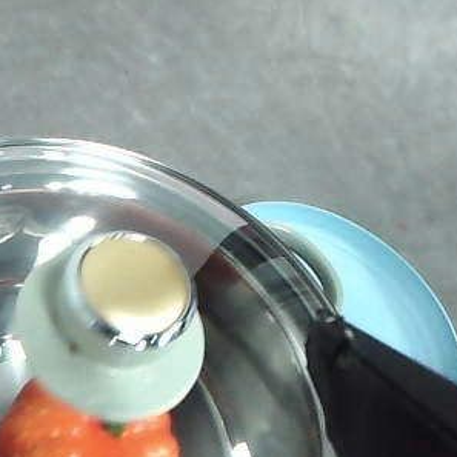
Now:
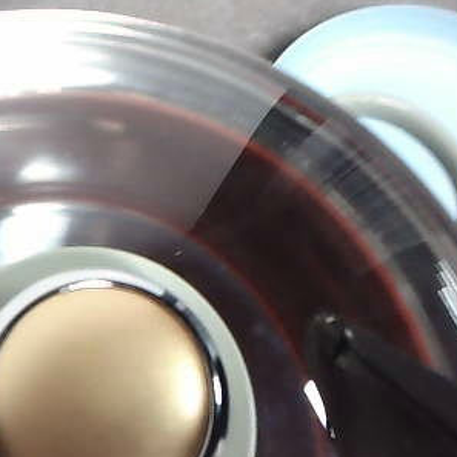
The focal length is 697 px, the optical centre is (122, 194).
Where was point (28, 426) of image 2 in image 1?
[99, 290]
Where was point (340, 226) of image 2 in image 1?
[254, 293]
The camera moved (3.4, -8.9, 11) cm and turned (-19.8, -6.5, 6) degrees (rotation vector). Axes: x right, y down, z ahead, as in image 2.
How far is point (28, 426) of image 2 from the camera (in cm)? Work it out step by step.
Same point in image 1: (99, 290)
Lens distortion: small
With the camera's turn undone = (99, 290) rotated by (19.8, 6.5, -6) degrees = (177, 44)
Shift in y = 44 - 426 = -382 px
Pixels from centre = 44 - 194 = -150 px
Depth = (focal length × move down - pixels from centre × move ahead) / shift = (697 × (-8.9) - (-150) × 11) / (-382) = (-6203.3 - (-1650)) / (-382) = -4553.3 / (-382) = 11.9 cm
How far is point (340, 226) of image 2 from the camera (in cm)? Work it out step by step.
Same point in image 1: (254, 293)
Lens distortion: small
With the camera's turn undone = (254, 293) rotated by (19.8, 6.5, -6) degrees = (338, 29)
Shift in y = 29 - 226 = -197 px
Pixels from centre = 29 - 194 = -165 px
Depth = (focal length × move down - pixels from centre × move ahead) / shift = (697 × (-8.9) - (-165) × 11) / (-197) = (-6203.3 - (-1815)) / (-197) = -4388.3 / (-197) = 22.3 cm
